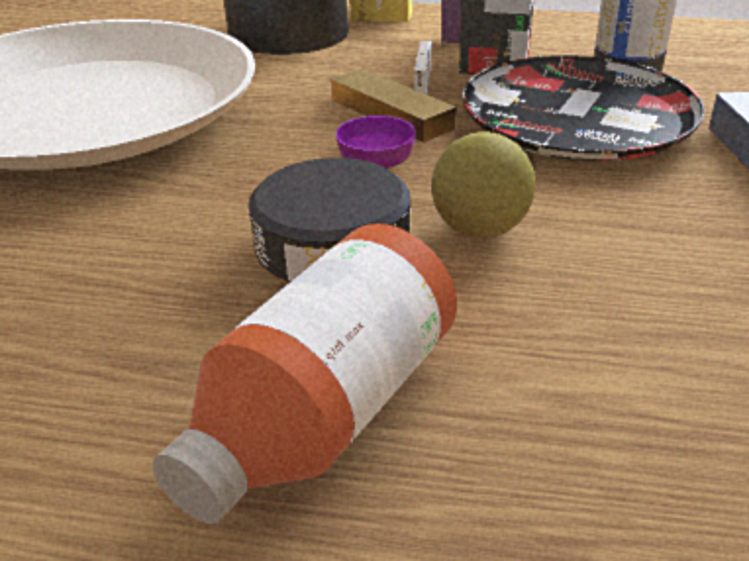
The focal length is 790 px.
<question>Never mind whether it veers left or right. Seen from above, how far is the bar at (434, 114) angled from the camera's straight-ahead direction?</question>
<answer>39 deg</answer>
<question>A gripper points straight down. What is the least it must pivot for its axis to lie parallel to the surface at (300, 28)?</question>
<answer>0 deg</answer>
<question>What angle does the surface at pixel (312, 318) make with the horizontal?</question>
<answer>12 deg</answer>
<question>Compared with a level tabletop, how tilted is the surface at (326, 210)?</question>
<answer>0 deg</answer>
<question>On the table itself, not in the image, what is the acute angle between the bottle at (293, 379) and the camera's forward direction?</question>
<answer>34 deg</answer>
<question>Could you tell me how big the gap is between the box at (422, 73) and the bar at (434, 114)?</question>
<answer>12 millimeters</answer>
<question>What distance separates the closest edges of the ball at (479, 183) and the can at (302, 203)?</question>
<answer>13 millimeters</answer>
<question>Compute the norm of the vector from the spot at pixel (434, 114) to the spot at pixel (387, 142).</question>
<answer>37 millimeters</answer>
